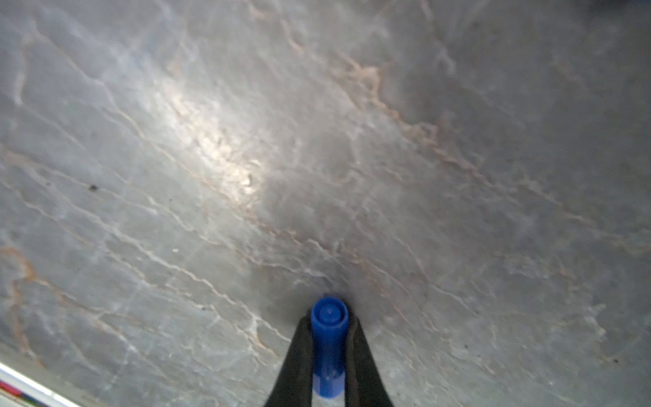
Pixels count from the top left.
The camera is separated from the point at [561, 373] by 4.4in.
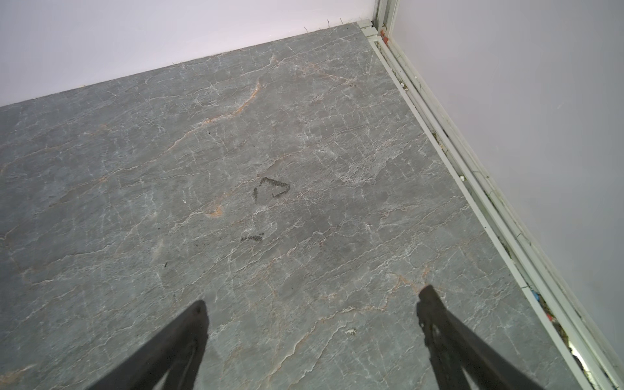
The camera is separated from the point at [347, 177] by 11.5in.
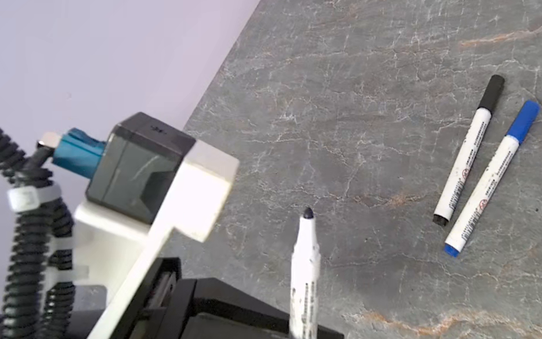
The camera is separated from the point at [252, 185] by 19.5in.
